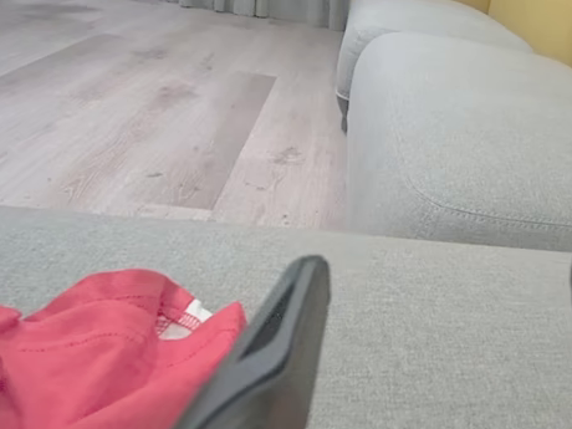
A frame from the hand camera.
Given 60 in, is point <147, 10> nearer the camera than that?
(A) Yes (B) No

(B) No

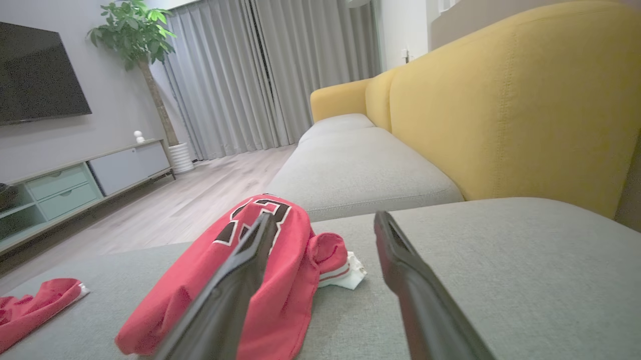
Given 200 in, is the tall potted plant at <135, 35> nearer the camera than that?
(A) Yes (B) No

(A) Yes

